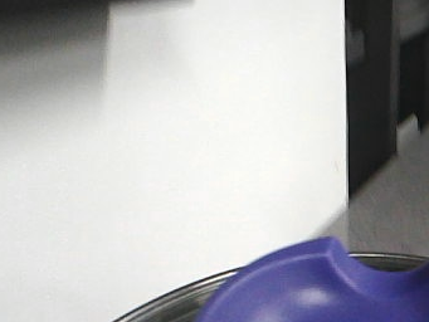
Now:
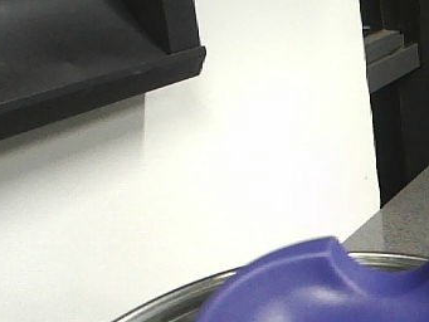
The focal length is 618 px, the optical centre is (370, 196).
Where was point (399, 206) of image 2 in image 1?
[369, 202]
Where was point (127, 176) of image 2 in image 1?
[83, 131]
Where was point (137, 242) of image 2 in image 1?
[89, 219]
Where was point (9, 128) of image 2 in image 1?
out of view
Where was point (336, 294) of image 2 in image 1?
moved
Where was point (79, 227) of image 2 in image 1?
[16, 193]
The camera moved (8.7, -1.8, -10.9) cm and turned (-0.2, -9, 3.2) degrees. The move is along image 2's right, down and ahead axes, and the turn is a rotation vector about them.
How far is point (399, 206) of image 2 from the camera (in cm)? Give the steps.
Same point in image 1: (369, 202)
Lens distortion: small
With the camera's turn undone = (369, 202) rotated by (0.2, 9, -3.2) degrees = (467, 197)
Disparity in x = 467 − 399 = 68 px
Pixels from centre = 467 − 370 = 97 px
Depth = (focal length × move right − pixels from centre × move ahead) ÷ disparity = (618 × 8.7 − 97 × (-10.9)) ÷ 68 = (5376.6 − (-1057.3)) ÷ 68 = 6433.9 ÷ 68 = 94.6 cm
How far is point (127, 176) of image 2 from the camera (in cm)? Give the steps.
Same point in image 1: (83, 131)
Lens distortion: small
With the camera's turn undone = (83, 131) rotated by (0.2, 9, -3.2) degrees = (191, 145)
Disparity in x = 191 − 127 = 64 px
Pixels from centre = 191 − 370 = -179 px
Depth = (focal length × move right − pixels from centre × move ahead) ÷ disparity = (618 × 8.7 − (-179) × (-10.9)) ÷ 64 = (5376.6 − 1951.1) ÷ 64 = 3425.5 ÷ 64 = 53.5 cm
